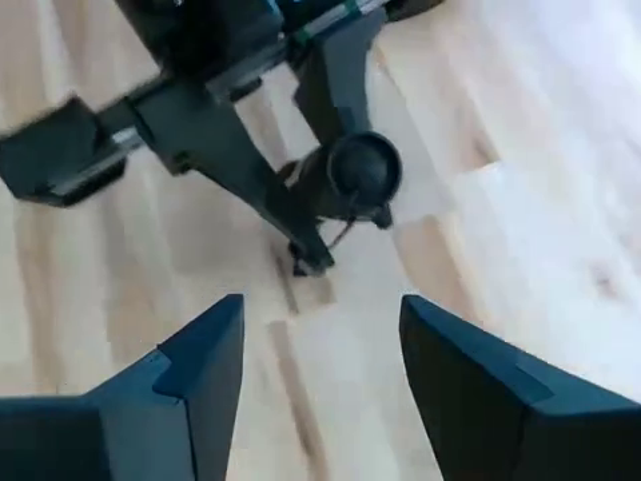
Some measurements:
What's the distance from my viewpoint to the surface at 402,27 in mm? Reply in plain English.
It's 310 mm away.
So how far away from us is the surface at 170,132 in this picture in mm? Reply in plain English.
Estimated at 140 mm.
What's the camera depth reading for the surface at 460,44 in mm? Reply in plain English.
I'd estimate 309 mm.
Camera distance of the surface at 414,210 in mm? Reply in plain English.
Roughly 272 mm.
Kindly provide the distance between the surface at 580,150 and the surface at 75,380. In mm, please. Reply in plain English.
roughly 336 mm
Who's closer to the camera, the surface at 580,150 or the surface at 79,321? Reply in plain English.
the surface at 79,321
